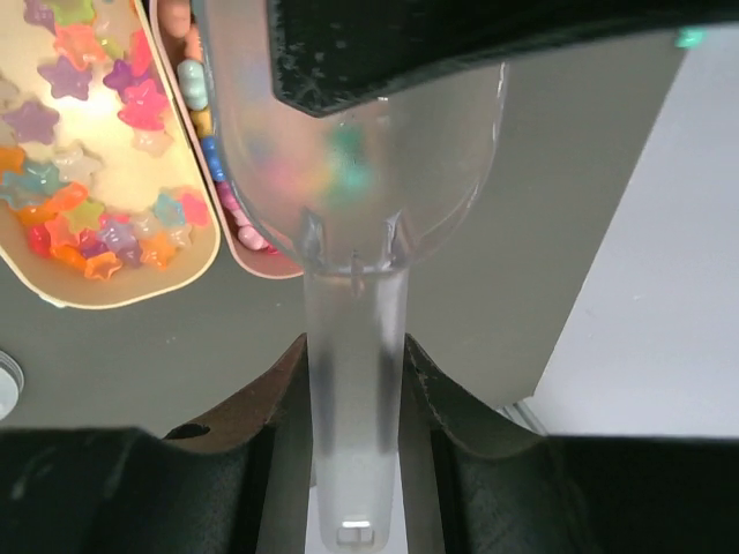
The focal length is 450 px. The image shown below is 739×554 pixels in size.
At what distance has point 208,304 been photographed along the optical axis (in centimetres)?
34.3

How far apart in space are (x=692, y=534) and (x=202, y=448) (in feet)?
0.178

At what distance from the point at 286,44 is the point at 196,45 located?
0.167 metres

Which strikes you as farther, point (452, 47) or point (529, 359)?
point (529, 359)

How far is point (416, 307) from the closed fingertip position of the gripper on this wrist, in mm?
306

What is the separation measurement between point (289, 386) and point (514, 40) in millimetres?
76

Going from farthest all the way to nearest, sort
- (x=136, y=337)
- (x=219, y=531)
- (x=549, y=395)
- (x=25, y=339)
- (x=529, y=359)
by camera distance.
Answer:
(x=549, y=395) → (x=529, y=359) → (x=136, y=337) → (x=25, y=339) → (x=219, y=531)

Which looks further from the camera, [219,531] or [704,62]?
[704,62]

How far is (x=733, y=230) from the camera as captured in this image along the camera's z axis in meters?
0.392

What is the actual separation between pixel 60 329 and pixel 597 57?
0.440 metres

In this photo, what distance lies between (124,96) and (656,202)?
0.469 meters

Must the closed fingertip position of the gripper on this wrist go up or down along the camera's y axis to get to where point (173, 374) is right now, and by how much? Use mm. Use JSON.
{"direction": "down", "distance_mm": 57}

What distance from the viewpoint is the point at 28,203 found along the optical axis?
234mm

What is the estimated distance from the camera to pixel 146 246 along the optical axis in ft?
0.899

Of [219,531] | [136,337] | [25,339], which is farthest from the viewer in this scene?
[136,337]

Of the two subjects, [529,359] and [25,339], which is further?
[529,359]

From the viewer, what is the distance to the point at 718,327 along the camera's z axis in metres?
0.425

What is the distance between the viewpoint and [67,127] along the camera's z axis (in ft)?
0.743

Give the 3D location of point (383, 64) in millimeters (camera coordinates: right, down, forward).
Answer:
(3, -38, 79)

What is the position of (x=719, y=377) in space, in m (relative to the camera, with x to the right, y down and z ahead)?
(0.343, 0.095, 0.438)

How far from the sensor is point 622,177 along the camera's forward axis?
1.503 feet

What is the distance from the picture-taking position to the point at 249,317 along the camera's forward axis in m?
0.369

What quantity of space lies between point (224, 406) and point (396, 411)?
0.051 m

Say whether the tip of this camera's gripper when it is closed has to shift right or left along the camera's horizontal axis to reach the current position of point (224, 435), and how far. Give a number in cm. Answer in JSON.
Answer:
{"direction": "left", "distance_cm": 1.9}

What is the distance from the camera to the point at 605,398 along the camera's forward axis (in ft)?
1.927

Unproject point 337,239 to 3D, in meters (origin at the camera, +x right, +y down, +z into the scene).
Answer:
(-0.007, -0.009, 0.100)

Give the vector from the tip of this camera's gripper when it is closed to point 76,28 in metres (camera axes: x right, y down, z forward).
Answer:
(-0.123, -0.130, 0.045)
